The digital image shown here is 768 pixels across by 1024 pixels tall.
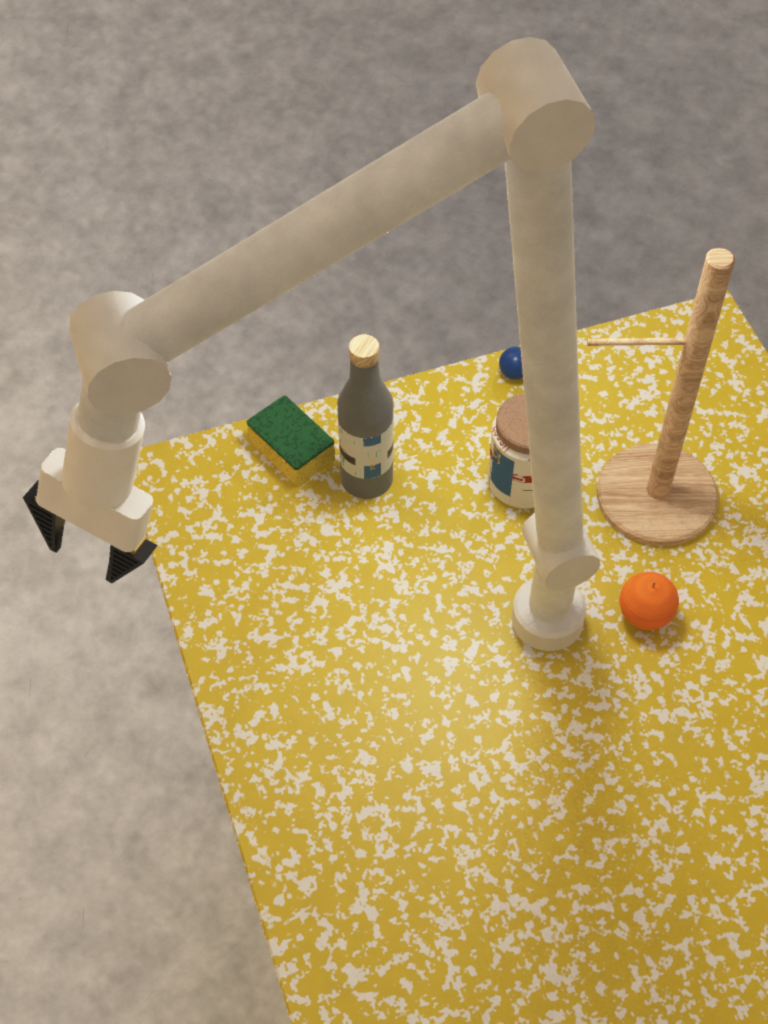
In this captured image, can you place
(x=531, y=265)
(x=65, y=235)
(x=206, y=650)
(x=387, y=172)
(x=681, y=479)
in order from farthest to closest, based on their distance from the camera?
(x=65, y=235) → (x=681, y=479) → (x=206, y=650) → (x=531, y=265) → (x=387, y=172)

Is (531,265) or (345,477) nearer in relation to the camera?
(531,265)

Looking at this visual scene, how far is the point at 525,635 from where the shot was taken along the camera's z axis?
153.3 cm

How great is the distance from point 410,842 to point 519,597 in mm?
284

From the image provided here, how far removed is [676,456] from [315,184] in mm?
1546

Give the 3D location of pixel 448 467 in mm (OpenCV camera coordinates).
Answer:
(74, -51, 1677)

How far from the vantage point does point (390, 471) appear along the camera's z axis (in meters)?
1.637

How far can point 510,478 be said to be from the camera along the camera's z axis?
1.599 metres

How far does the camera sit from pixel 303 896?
1397 mm

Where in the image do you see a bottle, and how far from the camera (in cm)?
[365, 424], 153.8 cm

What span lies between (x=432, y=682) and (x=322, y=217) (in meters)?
0.681

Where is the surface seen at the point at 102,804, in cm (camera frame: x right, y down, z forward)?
(-42.2, 43.9, 219.1)

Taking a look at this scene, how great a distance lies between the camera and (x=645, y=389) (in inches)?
68.48

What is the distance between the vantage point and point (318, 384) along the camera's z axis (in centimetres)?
263.8

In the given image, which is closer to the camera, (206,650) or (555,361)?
(555,361)

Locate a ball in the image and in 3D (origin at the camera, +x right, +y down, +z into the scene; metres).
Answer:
(511,363), at (0.150, -0.175, 1.718)

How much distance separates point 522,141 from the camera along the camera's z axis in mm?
928

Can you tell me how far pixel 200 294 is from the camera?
979 millimetres

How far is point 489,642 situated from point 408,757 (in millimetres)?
158
